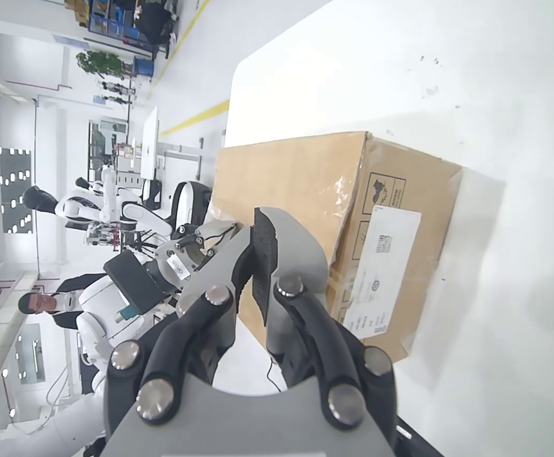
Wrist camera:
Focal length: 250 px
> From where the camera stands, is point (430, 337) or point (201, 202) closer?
point (430, 337)
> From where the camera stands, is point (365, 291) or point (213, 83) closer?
point (365, 291)
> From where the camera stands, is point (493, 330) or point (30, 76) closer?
point (493, 330)
